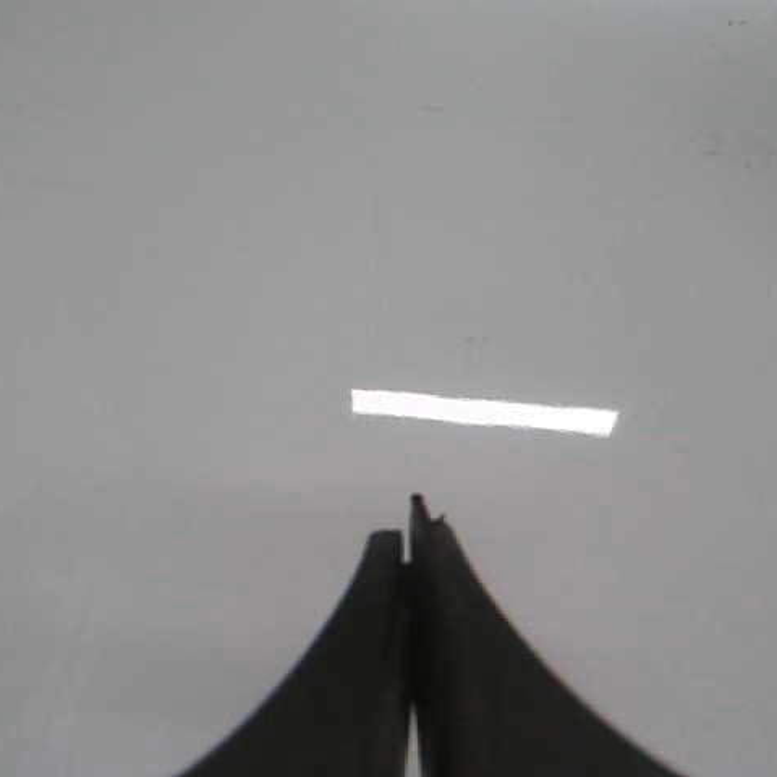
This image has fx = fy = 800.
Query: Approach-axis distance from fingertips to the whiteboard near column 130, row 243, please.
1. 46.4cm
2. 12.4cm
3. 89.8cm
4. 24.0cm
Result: 4. 24.0cm
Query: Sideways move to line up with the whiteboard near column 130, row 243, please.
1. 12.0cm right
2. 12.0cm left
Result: 2. 12.0cm left
